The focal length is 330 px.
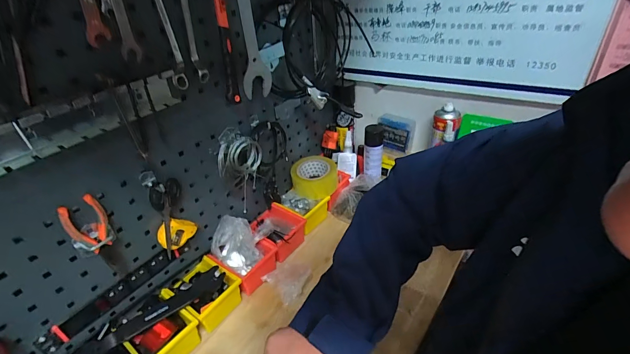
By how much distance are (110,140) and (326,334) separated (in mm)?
412

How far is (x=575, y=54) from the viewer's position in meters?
0.615

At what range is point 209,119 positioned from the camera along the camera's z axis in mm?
642

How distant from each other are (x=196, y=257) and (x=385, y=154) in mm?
573

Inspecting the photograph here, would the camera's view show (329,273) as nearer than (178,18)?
Yes

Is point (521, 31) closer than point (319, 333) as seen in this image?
No

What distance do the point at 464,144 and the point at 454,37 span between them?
1.491ft

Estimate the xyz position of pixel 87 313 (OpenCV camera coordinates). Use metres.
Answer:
(-0.394, 0.237, 0.571)

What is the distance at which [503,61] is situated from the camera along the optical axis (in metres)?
0.689

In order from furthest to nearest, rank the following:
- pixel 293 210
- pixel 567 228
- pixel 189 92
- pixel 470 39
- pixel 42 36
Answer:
1. pixel 293 210
2. pixel 470 39
3. pixel 189 92
4. pixel 42 36
5. pixel 567 228

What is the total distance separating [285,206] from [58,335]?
0.497 metres

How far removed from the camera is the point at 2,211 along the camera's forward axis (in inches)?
16.86

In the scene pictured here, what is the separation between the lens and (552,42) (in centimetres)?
62.9

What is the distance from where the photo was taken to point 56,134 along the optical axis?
0.463m

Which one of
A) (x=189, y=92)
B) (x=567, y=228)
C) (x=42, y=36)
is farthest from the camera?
(x=189, y=92)

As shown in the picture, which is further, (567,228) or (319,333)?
(319,333)

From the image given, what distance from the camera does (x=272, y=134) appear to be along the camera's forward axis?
2.599 ft

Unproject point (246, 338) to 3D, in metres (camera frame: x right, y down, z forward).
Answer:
(-0.133, 0.314, 0.640)

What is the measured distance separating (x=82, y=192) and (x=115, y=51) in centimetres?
21.6

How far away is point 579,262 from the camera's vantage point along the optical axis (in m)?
0.209

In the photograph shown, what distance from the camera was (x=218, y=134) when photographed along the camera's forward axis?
668mm

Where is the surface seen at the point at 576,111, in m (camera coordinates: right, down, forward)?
(0.195, -0.049, 0.245)

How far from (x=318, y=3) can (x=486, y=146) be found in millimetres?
538
